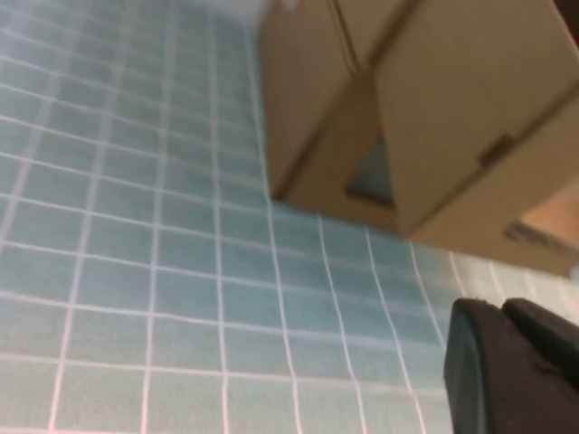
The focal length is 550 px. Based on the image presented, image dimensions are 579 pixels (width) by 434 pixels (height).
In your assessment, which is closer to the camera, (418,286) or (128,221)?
(128,221)

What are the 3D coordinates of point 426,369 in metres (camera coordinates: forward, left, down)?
(0.409, -0.106, 0.108)

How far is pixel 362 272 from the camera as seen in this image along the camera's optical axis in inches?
17.78

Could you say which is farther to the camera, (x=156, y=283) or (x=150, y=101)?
(x=150, y=101)

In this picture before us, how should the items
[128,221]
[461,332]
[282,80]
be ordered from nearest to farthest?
1. [461,332]
2. [128,221]
3. [282,80]

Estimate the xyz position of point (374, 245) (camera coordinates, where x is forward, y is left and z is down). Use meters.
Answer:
(0.483, -0.080, 0.019)

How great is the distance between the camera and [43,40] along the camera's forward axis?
0.483 meters

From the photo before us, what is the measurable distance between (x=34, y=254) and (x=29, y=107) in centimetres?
14.0

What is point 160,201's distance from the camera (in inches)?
16.19

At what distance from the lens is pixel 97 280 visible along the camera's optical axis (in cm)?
34.5

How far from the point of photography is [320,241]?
45.6 centimetres

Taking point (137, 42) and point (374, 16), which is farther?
point (137, 42)

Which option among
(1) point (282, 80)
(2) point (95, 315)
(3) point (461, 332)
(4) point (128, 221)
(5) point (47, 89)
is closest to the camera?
(3) point (461, 332)

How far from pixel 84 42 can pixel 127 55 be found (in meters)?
0.038

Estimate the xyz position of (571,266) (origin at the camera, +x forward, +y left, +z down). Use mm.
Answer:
(476, -248, 36)

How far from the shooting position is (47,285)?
1.080ft

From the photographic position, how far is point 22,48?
46.2 centimetres

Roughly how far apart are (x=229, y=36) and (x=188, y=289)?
37.2 centimetres

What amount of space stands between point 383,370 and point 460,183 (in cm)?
16.9

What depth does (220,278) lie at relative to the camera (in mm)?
386

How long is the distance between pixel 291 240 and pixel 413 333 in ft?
0.394

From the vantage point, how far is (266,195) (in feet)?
1.532

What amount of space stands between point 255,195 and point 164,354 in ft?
0.567
